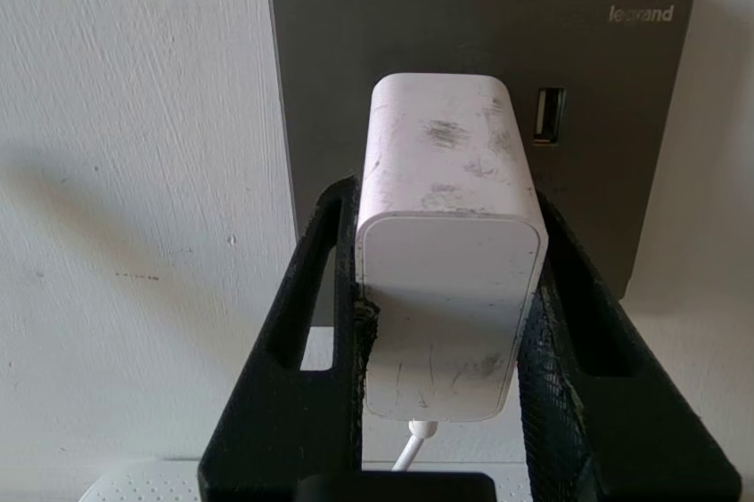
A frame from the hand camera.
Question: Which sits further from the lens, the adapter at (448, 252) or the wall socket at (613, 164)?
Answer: the wall socket

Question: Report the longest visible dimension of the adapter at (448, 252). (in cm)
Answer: 6.9 centimetres

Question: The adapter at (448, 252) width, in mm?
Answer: 29 millimetres

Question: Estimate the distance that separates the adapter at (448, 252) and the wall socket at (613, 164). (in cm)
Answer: 6.0 centimetres

